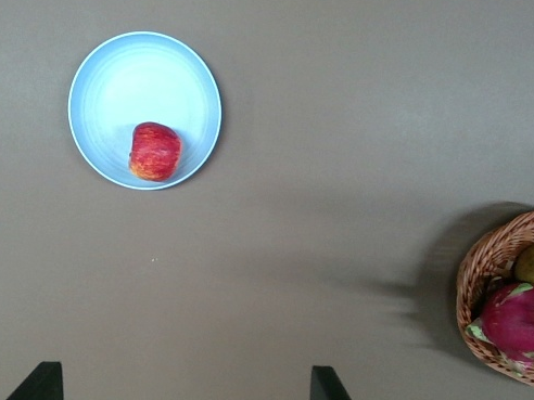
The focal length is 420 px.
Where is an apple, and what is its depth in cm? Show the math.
Position in the image: (156, 147)
Edge pixels: (151, 180), (159, 123)
Size in the image = sqrt((159 - 151)^2 + (180 - 123)^2) = 58 px
Real size ≈ 7.0 cm
Depth = focal length * real size / size in the image = 420 * 7.0 / 58 = 50.7 cm
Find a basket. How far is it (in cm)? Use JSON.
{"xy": [488, 259], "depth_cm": 53.8}
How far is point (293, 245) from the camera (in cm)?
60.4
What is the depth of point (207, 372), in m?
0.65
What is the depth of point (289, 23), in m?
0.54
